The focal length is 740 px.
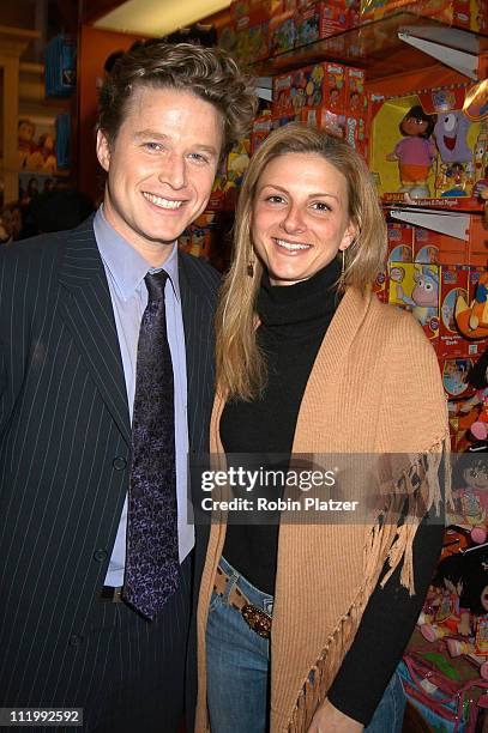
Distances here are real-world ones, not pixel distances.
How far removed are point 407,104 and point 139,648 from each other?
6.32 ft

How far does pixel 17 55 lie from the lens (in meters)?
6.37

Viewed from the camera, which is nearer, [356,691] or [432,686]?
[356,691]

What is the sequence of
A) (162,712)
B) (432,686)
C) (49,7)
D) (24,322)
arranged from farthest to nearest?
1. (49,7)
2. (432,686)
3. (162,712)
4. (24,322)

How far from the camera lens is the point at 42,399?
1413 mm

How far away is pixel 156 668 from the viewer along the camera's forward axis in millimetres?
1614

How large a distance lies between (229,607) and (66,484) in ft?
1.60

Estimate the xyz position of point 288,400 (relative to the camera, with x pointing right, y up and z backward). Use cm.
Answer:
(10, -7, -159)

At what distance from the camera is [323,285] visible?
5.41 feet

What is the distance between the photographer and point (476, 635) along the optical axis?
7.54 ft

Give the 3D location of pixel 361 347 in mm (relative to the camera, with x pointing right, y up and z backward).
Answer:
(240, 38, -1511)

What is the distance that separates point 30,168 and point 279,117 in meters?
4.30

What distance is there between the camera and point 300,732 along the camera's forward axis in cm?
155

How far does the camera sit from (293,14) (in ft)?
8.19

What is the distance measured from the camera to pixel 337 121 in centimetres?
236

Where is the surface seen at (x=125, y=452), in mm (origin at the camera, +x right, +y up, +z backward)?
(-232, -168, -1449)

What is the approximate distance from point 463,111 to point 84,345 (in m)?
1.51

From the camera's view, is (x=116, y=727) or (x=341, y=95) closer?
(x=116, y=727)

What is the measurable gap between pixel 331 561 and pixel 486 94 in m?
1.53

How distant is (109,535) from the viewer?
1444 mm

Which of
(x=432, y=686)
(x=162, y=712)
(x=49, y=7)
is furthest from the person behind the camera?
(x=49, y=7)

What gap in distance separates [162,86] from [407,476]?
0.95 m

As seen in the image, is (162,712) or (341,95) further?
(341,95)
